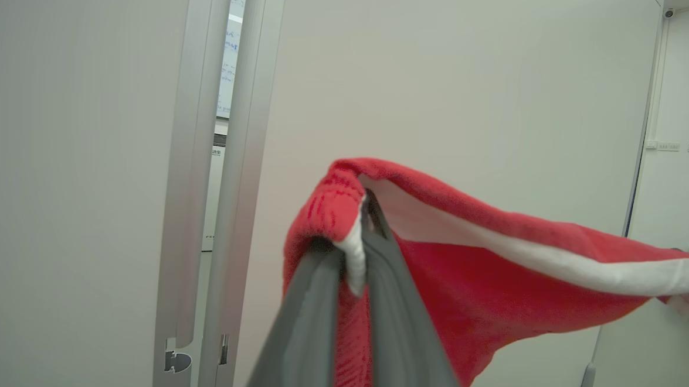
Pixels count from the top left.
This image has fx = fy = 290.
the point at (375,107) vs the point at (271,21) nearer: the point at (271,21)
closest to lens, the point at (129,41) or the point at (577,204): the point at (129,41)
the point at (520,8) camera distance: 42.1cm
